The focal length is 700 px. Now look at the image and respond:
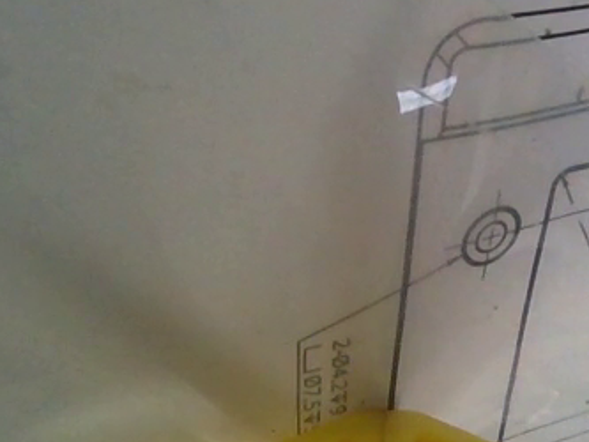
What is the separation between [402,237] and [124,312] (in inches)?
1.42

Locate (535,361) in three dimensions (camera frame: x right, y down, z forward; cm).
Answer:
(4.0, 2.4, 11.4)

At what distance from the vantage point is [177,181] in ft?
0.256

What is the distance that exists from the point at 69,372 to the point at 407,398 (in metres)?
0.050

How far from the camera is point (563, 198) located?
3.87 inches

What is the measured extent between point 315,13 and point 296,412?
0.189 ft

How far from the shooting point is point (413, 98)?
3.22 inches

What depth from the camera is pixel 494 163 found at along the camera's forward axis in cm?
9.1

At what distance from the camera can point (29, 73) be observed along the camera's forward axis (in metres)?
0.069

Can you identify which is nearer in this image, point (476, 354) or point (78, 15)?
point (78, 15)

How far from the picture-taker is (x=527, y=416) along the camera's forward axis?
12.1 centimetres

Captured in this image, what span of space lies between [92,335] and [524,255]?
6.1 cm

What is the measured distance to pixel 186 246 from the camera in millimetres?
83

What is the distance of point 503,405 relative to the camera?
0.117m

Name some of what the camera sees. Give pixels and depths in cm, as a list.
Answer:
- white printed paper sheet (158, 119): 7.4 cm

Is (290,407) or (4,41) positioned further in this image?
(290,407)

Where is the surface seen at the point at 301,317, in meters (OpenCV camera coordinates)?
(0.001, 0.013, 0.094)
